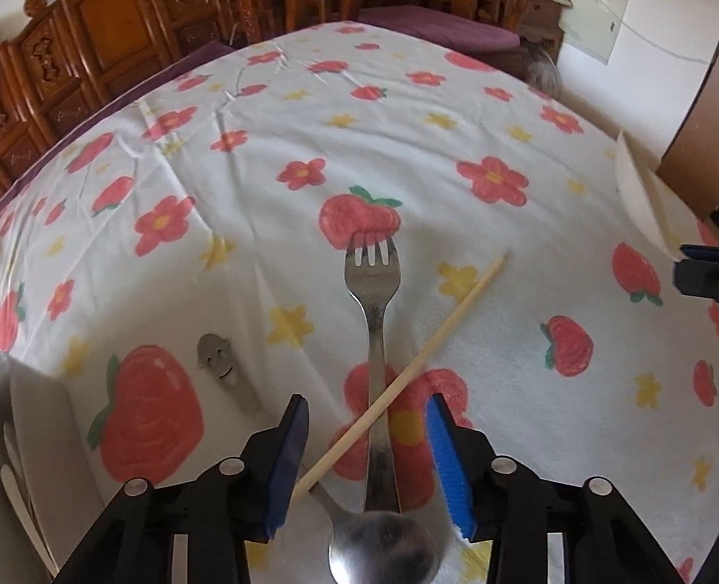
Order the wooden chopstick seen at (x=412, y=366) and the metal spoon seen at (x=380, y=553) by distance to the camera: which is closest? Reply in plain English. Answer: The nearer to the camera, of the wooden chopstick seen at (x=412, y=366) and the metal spoon seen at (x=380, y=553), is the metal spoon.
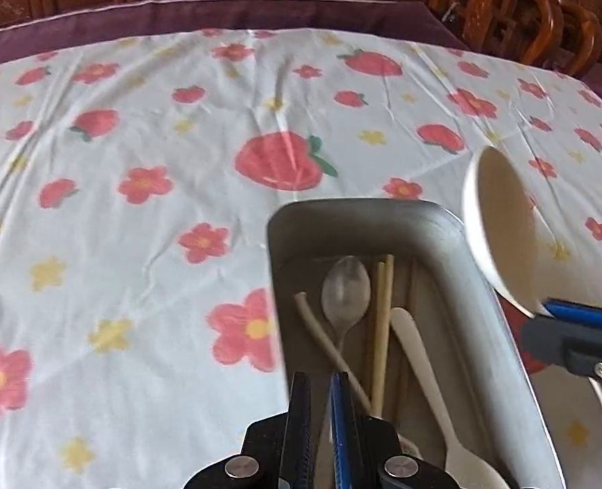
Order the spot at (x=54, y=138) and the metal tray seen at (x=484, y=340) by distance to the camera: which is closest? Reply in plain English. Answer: The nearer to the camera, of the spot at (x=54, y=138) and the metal tray seen at (x=484, y=340), is the metal tray seen at (x=484, y=340).
